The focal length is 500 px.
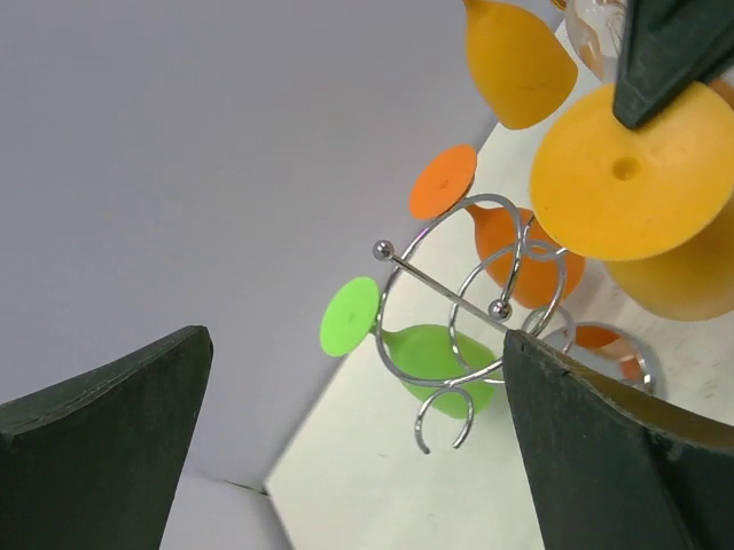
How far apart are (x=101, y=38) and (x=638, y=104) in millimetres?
569

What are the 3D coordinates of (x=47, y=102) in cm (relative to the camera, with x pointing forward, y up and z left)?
(54.1, 18.8, 34.8)

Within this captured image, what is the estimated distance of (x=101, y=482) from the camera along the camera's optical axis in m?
0.091

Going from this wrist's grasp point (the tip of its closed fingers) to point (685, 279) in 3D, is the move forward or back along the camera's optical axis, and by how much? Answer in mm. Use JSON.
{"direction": "forward", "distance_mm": 94}

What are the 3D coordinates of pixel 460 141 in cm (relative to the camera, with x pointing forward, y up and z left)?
(81.0, 21.8, -15.3)

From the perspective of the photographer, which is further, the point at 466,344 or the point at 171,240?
the point at 171,240

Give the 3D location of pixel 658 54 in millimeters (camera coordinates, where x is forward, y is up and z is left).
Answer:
(179, 81, -107)

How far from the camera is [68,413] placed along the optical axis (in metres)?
0.082

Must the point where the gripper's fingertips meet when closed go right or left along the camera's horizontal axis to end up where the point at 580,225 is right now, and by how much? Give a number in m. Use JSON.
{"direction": "right", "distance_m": 0.088}

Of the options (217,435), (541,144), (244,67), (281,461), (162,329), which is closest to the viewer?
(541,144)

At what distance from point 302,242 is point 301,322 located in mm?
128

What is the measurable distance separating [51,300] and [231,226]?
233 millimetres

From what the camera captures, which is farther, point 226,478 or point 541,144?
point 226,478

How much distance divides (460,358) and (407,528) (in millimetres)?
256

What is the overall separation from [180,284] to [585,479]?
64.6 cm

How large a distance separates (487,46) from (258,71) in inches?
12.87

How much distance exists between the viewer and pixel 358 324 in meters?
0.413

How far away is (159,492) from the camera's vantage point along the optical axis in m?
0.114

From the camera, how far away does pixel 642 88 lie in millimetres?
183

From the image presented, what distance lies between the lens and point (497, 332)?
61.1cm

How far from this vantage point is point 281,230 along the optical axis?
711 mm

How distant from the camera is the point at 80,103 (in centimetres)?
55.6

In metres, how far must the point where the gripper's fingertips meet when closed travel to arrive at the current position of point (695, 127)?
0.143

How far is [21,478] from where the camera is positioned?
70mm

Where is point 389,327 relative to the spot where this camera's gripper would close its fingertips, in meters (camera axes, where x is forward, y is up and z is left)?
(0.622, -0.062, -0.038)

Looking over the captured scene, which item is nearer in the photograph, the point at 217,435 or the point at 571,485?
the point at 571,485

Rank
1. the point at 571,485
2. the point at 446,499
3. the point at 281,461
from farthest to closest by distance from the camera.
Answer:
the point at 281,461
the point at 446,499
the point at 571,485
